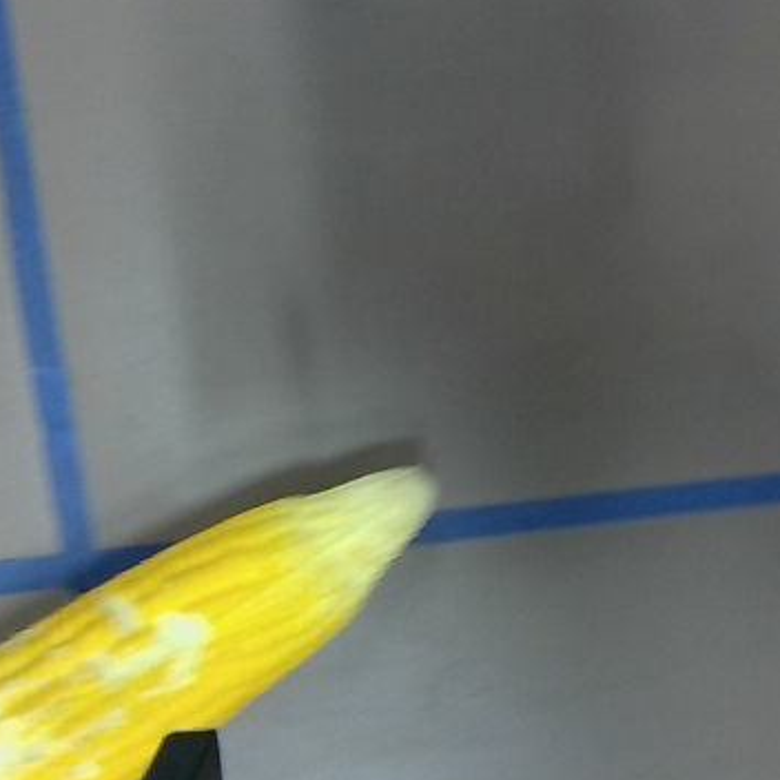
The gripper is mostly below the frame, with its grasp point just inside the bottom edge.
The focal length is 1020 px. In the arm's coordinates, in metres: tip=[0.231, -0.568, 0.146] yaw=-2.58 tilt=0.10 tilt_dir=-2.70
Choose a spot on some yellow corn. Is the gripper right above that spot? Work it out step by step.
Yellow corn: pixel (38, 730)
Spot straight below the gripper: (440, 510)
Gap right in the picture ≈ -0.110 m
Gap up in the picture ≈ -0.045 m
Picture right, in the arm's axes = (cos(yaw), sin(yaw)) = (cos(-2.58), sin(-2.58)) = (-0.846, -0.533)
Picture up, in the arm's axes = (-sin(yaw), cos(yaw)) = (0.533, -0.846)
Move = gap right × picture right + gap up × picture up = -0.110 × (-0.846, -0.533) + (-0.045) × (0.533, -0.846) = (0.069, 0.097) m
Target = tip + move = (0.231, -0.568) + (0.069, 0.097) = (0.300, -0.471) m
Distance to move = √(0.069² + 0.097²) = 0.119 m
Lined up (within 0.02 m)? 0.119 ≥ 0.02, so no
